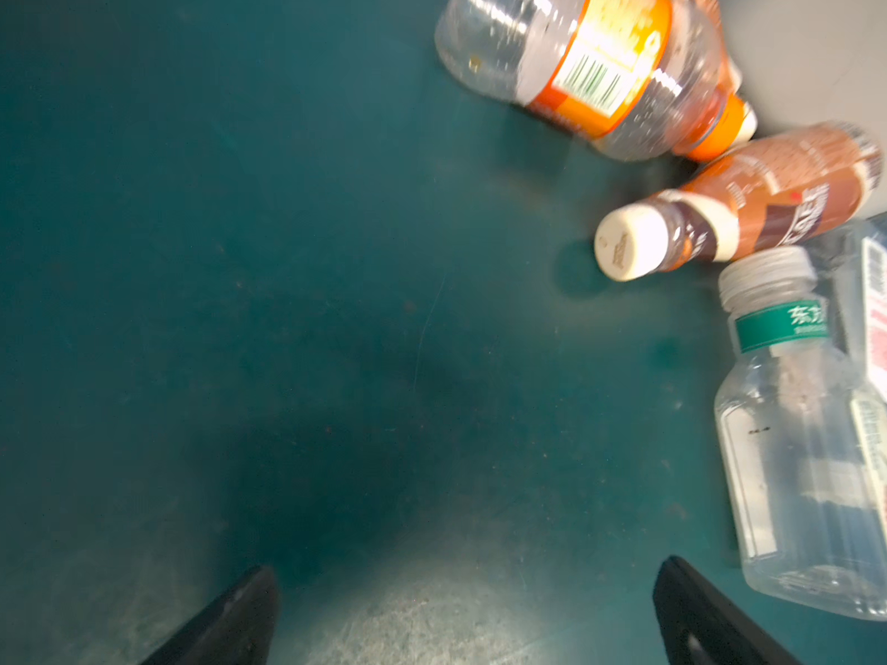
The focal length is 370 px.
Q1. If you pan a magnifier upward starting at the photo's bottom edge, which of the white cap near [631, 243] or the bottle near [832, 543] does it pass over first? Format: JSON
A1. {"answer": "the bottle"}

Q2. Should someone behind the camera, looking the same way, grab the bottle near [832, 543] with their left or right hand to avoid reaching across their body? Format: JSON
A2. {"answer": "right"}

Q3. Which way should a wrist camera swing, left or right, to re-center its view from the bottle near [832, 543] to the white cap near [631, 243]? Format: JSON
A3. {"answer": "left"}

